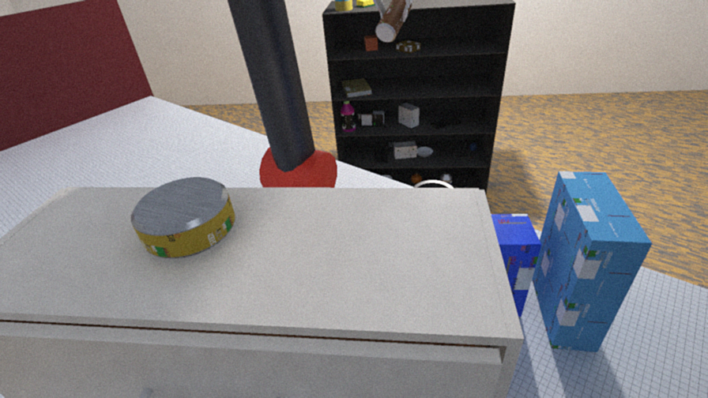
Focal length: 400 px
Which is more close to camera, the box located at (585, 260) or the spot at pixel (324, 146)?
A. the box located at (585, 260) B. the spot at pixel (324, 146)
A. the box located at (585, 260)
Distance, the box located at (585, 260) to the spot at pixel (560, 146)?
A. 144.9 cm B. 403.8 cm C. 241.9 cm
C. 241.9 cm
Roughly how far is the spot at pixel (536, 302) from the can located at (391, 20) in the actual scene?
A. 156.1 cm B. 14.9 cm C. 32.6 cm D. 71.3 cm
D. 71.3 cm
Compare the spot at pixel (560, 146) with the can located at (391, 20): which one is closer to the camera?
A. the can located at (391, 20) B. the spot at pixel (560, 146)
A. the can located at (391, 20)
